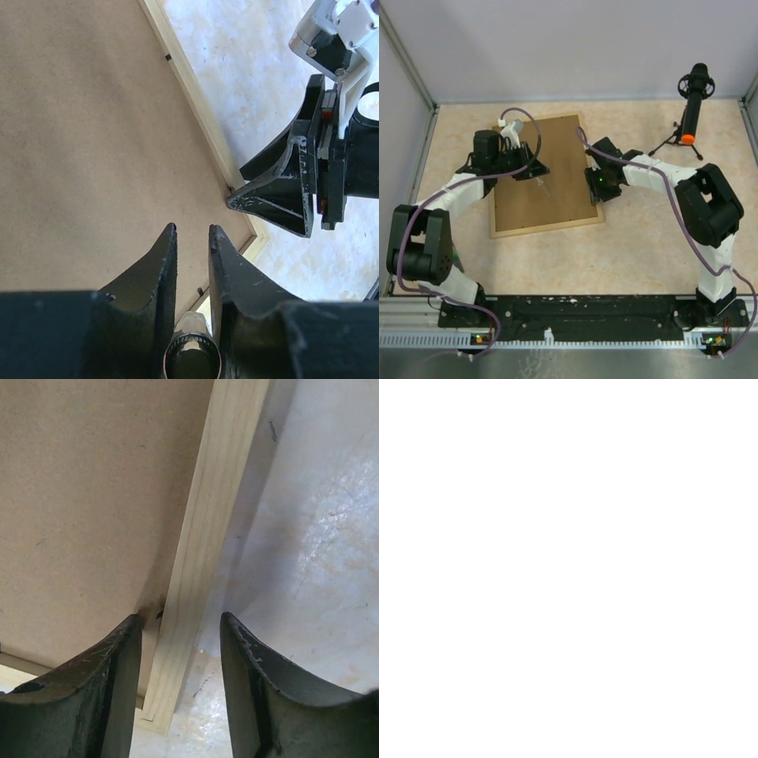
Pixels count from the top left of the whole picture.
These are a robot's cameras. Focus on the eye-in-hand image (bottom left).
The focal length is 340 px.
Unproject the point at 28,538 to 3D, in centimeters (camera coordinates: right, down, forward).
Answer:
(-6.8, -1.2, 14.3)

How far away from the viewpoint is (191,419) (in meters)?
0.110

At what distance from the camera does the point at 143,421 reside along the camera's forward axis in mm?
113

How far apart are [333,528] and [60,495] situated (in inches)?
4.05

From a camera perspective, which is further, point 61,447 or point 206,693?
point 206,693

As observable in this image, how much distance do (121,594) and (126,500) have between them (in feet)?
0.136

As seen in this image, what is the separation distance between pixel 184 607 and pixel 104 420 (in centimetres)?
7.4

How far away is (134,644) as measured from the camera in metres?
0.118

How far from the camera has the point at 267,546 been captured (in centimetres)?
12.9

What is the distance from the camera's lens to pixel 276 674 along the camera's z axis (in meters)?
0.080

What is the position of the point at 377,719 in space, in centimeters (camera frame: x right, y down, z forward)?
(1.8, 1.5, 3.3)

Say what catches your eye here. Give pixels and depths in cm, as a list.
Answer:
- light wooden rail (211, 513): 12.0 cm

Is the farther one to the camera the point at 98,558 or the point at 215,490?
the point at 98,558

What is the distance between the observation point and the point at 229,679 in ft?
0.350

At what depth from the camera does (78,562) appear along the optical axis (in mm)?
143

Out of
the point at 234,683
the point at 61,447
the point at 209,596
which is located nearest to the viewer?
the point at 234,683

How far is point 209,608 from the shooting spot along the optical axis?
0.147m
